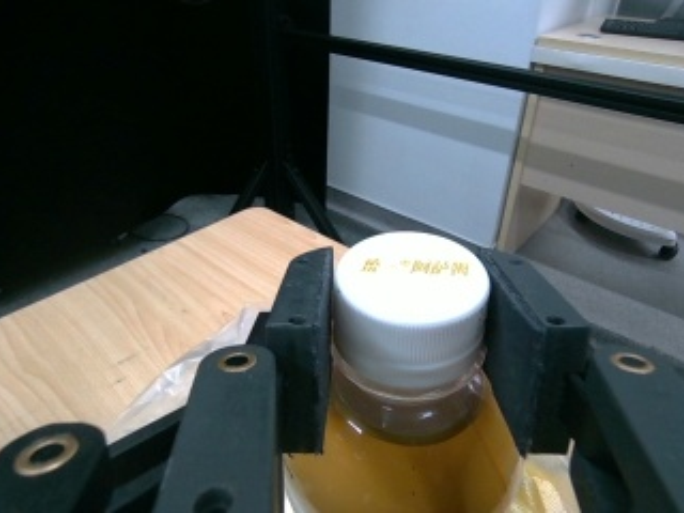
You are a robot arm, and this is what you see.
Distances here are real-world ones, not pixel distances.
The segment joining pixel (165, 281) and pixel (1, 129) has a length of 3.4 feet.
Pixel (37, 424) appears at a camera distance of 1.3 feet.
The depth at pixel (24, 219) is 4.5 feet.
